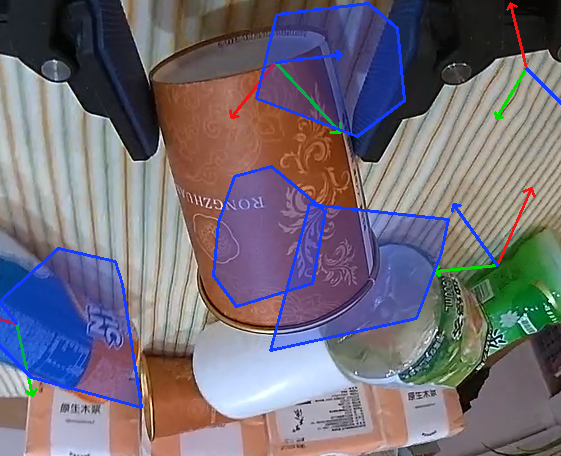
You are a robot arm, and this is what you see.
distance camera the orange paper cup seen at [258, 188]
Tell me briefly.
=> It's about 109 mm away.
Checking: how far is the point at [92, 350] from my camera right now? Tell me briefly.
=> Looks like 209 mm.
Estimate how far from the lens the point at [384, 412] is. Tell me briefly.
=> It's roughly 378 mm from the lens.
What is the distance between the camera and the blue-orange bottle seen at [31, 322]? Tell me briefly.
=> It's roughly 176 mm from the lens.
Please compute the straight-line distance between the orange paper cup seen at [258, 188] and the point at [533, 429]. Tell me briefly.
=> The distance is about 2591 mm.
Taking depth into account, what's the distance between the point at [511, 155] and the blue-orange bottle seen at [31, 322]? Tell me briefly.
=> 277 mm
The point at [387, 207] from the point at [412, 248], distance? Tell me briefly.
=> Approximately 27 mm.
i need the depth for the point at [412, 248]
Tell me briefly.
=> 228 mm from the camera.
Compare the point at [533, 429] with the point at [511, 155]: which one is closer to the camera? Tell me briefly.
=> The point at [511, 155] is closer to the camera.
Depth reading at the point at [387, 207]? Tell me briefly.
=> 232 mm.
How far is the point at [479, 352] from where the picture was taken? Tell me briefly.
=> I'd estimate 245 mm.
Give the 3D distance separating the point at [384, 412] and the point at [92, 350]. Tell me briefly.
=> It comes to 296 mm.
